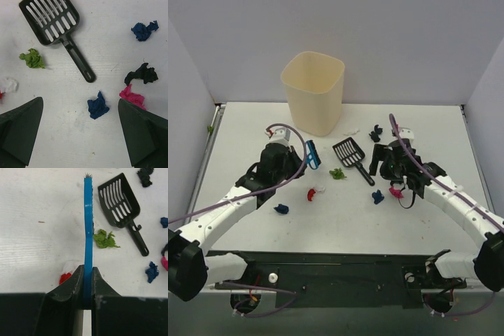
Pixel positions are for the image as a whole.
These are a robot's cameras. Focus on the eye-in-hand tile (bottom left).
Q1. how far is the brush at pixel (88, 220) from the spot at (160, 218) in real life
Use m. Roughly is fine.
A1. 0.38 meters

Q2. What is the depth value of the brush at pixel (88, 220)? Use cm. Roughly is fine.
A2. 14 centimeters

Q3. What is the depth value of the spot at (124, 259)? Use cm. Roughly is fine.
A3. 36 centimeters

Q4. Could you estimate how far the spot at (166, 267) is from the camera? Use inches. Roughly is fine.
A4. 16 inches

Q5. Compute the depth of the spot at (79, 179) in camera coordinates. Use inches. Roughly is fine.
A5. 13 inches

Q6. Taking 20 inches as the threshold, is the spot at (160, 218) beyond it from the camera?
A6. no

